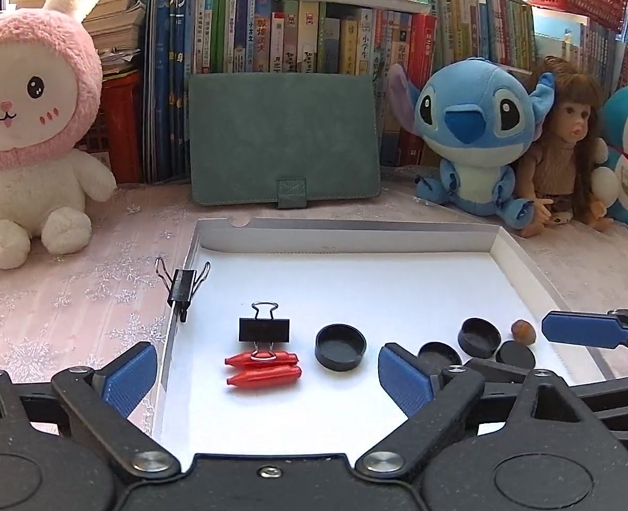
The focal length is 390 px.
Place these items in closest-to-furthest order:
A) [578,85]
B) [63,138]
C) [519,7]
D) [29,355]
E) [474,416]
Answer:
[474,416] → [29,355] → [63,138] → [578,85] → [519,7]

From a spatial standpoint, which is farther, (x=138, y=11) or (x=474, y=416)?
(x=138, y=11)

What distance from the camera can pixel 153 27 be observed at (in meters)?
0.360

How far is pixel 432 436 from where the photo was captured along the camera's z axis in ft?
0.224

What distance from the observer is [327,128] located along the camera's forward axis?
1.429 ft

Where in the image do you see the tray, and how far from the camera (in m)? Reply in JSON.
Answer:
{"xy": [347, 234], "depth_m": 0.359}

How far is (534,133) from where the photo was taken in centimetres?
41.0

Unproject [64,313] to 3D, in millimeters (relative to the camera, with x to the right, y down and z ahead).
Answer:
(-192, 46, 259)

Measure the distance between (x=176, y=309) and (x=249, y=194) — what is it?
0.672ft

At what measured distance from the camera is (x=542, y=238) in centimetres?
44.8

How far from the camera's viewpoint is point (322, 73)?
1.558 ft

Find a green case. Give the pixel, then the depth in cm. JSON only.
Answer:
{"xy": [283, 139], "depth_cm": 42.4}

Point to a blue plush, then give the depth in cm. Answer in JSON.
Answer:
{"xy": [479, 136], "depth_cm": 39.5}

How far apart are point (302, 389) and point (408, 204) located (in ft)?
1.000

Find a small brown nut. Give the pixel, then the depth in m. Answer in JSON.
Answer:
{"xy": [524, 331], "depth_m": 0.281}

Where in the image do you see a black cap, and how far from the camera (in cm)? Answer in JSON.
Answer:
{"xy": [340, 347], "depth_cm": 26.3}

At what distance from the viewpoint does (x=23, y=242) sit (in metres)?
0.295

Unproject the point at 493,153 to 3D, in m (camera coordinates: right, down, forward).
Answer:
(0.208, -0.114, 0.407)

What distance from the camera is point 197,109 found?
1.301ft

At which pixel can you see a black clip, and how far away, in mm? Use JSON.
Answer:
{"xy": [265, 330], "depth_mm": 254}

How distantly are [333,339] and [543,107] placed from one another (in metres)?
0.380

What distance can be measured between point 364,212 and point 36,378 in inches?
14.30

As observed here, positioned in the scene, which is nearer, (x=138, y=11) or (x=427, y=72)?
(x=138, y=11)
